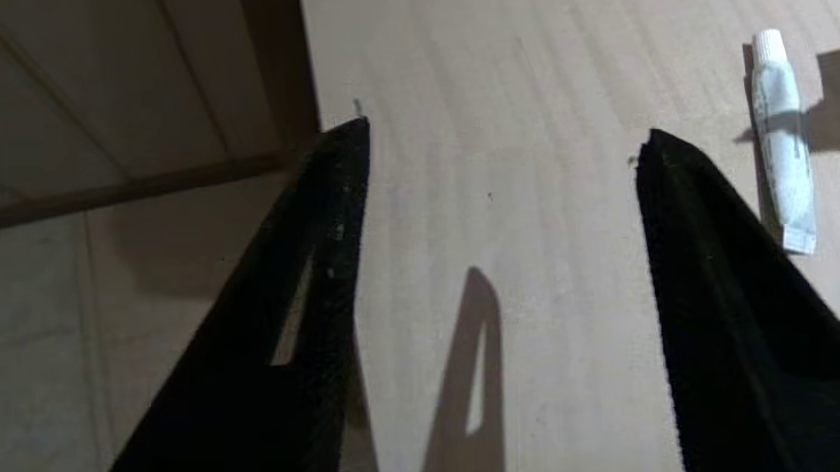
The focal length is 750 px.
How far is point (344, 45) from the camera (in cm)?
23.4
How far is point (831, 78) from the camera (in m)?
0.25
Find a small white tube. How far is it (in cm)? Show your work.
Position in the image: (776, 93)
Endpoints: (763, 31), (801, 253)
Size in pixels = √((801 − 763)² + (253 − 31)²) = 225 px
True size ≈ 7.4 cm
Depth = focal length × true size / size in pixels = 750 × 7.4 / 225 = 24.7 cm
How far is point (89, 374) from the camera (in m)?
0.90
